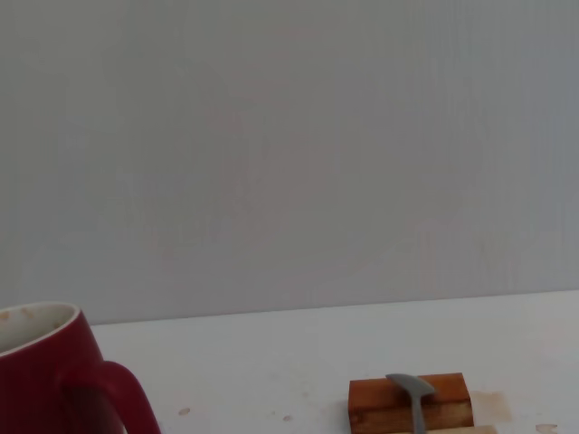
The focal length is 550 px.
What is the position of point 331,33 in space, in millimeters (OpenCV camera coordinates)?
(27, -137, 409)

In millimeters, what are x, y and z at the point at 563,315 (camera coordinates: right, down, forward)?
(186, 68, 386)

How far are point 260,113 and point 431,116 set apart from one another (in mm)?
131

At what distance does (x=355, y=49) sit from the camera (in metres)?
0.41

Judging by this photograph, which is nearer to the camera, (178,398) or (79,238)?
(178,398)

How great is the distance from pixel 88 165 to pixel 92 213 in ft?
0.14

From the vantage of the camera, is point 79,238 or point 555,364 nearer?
point 555,364

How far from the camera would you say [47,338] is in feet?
0.76

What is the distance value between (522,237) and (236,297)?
239 mm

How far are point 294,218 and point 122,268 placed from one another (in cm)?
16.1

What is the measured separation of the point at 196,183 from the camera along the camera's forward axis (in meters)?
0.45

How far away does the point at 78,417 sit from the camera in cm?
23.6

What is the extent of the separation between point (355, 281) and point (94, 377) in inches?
10.44

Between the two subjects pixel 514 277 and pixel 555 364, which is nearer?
pixel 555 364

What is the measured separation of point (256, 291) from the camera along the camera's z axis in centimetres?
47.2

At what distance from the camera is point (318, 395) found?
1.053 ft

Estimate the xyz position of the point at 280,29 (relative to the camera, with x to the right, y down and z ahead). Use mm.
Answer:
(-11, -142, 412)

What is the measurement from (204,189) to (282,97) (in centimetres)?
10.1

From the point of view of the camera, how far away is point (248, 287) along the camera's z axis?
47.2cm

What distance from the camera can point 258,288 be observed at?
0.47 meters

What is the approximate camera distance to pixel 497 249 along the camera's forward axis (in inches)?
17.08
